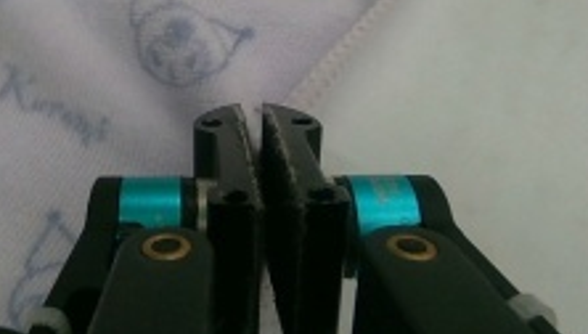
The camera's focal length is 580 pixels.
**depth of the surface at (22, 210)**
roughly 4.2 inches

**is the camera less than 9 inches away from the surface at (260, 88)
(Y/N)**
Y

**distance the surface at (27, 125) and the surface at (260, 88)**
roughly 2.0 inches

**What's the camera's distance to the surface at (27, 125)?**
roughly 4.5 inches

**the surface at (541, 324) or the surface at (546, 120) nearer to camera**
the surface at (541, 324)

**At what distance from the camera does the surface at (512, 56) appear?**
roughly 5.6 inches

**Tell me how far into the scene the surface at (467, 75) sits, measured from the camera.**
roughly 5.5 inches

**I want to know how far the surface at (22, 210) is from the surface at (541, 324).**
roughly 3.5 inches

